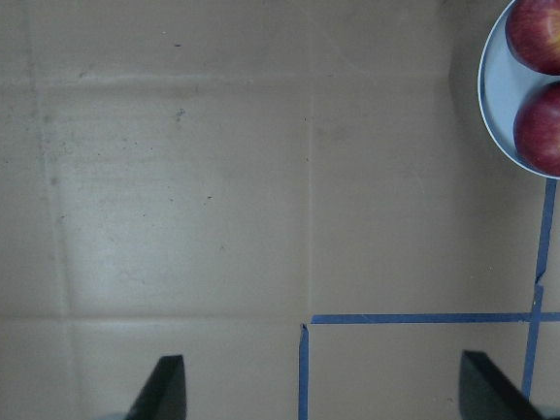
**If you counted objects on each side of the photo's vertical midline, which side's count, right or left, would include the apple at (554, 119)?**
right

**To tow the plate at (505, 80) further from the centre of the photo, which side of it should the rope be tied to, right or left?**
right

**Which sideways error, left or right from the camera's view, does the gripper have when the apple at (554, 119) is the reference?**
left

